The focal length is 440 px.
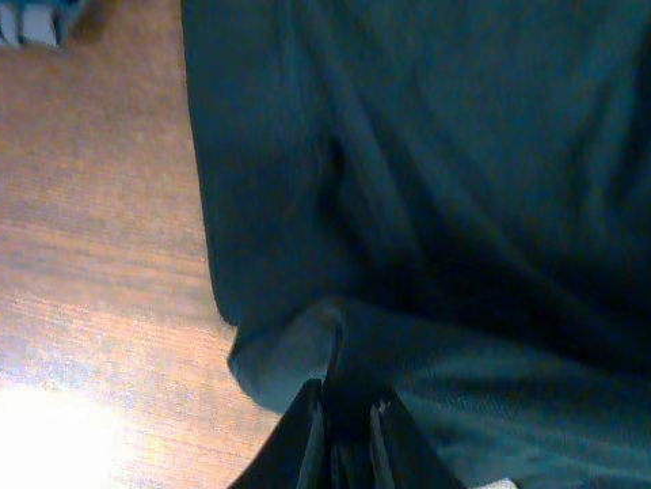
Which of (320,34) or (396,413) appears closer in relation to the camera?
(396,413)

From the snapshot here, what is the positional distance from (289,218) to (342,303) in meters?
0.050

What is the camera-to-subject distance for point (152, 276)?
23.1 cm

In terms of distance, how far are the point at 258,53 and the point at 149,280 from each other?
128 millimetres

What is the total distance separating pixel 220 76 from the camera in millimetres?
228

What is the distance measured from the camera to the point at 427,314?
0.206 m

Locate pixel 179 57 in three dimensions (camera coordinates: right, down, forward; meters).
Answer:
(-0.078, -0.101, 0.242)

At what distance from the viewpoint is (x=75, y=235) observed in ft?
0.770

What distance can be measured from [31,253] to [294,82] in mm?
161

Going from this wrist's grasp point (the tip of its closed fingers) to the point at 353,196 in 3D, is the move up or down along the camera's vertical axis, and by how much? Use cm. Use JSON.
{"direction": "up", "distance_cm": 5.8}

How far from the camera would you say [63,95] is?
0.794 ft

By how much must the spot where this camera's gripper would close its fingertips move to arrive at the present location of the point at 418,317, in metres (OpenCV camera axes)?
(0.039, 0.000, 0.107)

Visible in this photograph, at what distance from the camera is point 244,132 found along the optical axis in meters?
0.224

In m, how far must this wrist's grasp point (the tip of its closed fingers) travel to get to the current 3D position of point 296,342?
0.108

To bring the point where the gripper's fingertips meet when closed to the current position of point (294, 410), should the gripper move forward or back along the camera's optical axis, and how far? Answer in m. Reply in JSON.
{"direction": "back", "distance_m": 0.018}

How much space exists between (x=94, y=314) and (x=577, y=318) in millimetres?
239

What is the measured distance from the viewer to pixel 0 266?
0.770ft

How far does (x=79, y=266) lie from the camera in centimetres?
23.3

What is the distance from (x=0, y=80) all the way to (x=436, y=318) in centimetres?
25.9

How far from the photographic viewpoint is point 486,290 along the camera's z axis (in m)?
0.207

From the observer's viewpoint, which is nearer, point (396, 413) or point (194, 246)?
point (396, 413)

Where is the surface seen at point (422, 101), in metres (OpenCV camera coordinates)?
(0.048, -0.071, 0.216)

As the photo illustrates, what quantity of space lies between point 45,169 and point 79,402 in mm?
122

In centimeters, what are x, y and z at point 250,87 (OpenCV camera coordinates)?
(-3.8, -7.9, 22.5)
